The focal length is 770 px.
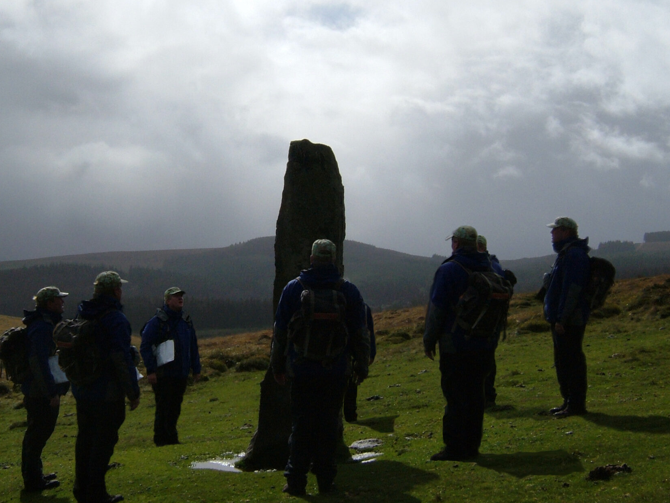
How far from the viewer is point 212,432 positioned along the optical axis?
14.9 meters

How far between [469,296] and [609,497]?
2.97m

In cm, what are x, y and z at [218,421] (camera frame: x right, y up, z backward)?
(-256, -373, -1661)

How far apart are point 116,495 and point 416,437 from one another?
175 inches

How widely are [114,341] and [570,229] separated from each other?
652 cm

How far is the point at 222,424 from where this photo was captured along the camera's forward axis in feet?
52.1

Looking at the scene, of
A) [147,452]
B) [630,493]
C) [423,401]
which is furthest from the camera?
[423,401]

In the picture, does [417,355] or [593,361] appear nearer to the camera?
[593,361]

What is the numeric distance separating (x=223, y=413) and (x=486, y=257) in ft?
33.4

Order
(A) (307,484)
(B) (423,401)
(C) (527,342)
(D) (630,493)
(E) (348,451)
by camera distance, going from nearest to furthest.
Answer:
(D) (630,493) → (A) (307,484) → (E) (348,451) → (B) (423,401) → (C) (527,342)

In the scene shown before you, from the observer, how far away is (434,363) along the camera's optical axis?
2029 cm

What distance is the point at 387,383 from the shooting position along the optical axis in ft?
61.7

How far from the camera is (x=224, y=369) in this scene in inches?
1127

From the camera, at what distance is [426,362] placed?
21879 mm

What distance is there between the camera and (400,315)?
50113 millimetres

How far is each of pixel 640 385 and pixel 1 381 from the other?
25.1 meters

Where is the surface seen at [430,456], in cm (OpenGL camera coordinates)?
(117, -254, -958)

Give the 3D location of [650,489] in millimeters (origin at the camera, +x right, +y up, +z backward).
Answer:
(2642, -2002, -6618)

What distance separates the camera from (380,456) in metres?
10.1

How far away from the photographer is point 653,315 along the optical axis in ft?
73.5

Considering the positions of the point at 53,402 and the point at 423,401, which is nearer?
the point at 53,402

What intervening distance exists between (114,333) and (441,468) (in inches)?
162

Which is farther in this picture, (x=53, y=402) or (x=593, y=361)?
(x=593, y=361)
